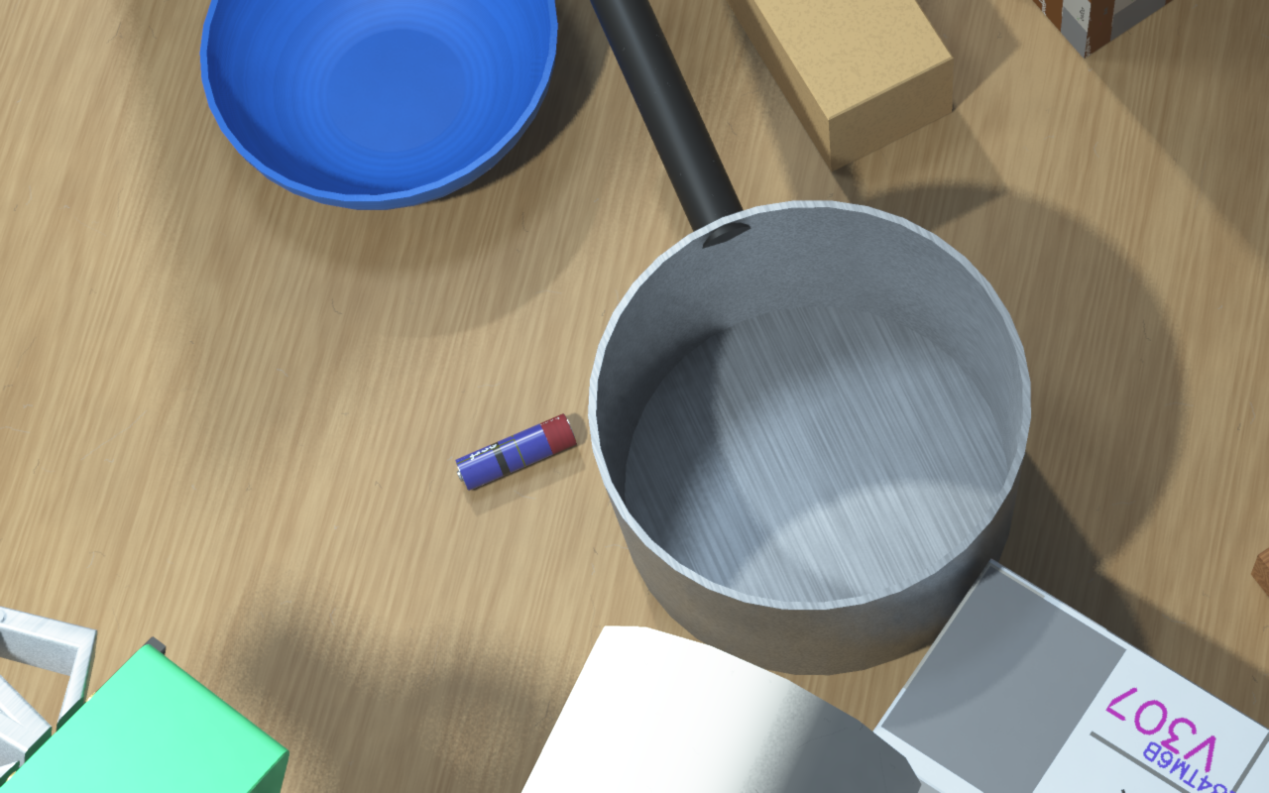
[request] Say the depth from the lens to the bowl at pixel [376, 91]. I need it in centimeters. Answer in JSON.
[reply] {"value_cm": 121.5}
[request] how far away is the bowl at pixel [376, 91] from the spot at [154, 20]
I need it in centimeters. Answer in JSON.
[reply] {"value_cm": 11.5}
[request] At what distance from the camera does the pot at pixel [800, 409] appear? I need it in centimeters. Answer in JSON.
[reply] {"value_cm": 113.8}
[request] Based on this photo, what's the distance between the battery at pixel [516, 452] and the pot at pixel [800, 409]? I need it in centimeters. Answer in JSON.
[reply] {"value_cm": 12.1}
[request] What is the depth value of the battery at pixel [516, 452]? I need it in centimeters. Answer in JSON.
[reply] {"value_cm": 113.2}
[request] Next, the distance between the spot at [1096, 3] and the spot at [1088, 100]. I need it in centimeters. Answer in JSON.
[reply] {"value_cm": 5.0}
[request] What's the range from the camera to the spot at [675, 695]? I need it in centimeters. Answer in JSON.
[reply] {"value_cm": 57.1}
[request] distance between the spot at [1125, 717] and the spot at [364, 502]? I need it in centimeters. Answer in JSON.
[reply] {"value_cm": 33.3}
